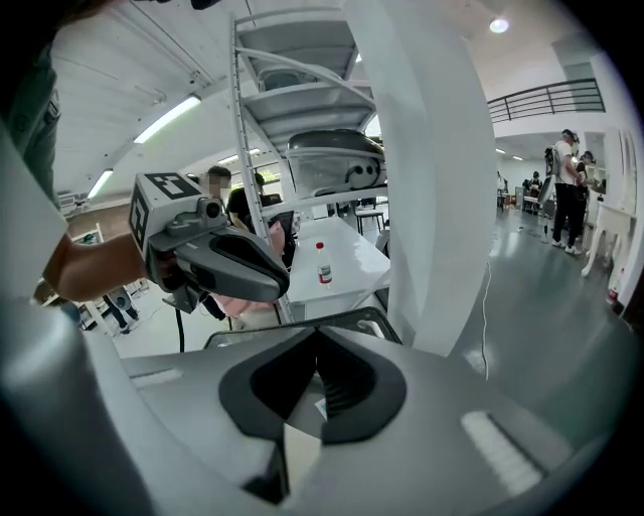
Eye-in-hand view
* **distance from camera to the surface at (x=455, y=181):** 10 inches
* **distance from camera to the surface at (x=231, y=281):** 5 inches
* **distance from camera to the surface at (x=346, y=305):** 27 inches
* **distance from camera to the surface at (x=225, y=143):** 115 inches
